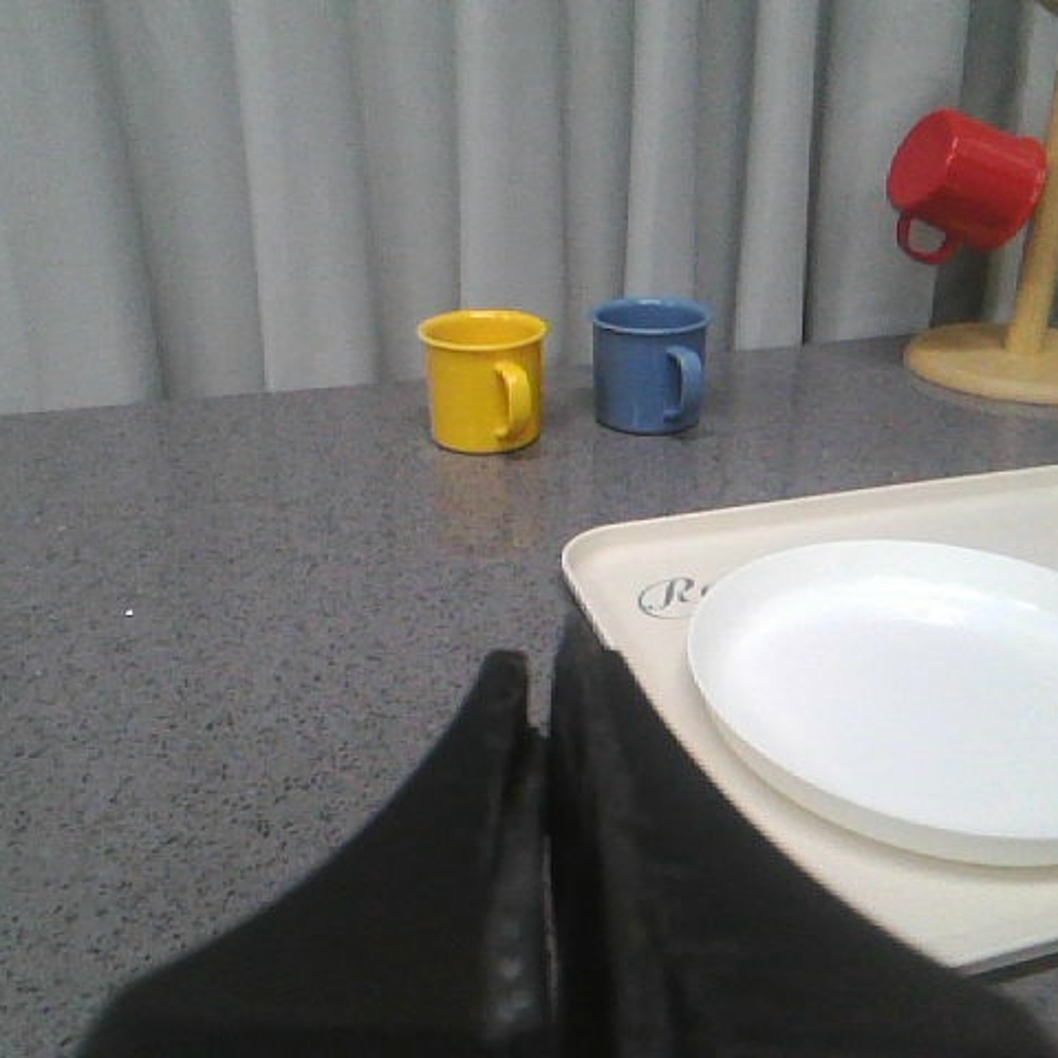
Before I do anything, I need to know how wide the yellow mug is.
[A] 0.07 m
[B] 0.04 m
[A] 0.07 m

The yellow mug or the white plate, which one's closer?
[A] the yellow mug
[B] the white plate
[B] the white plate

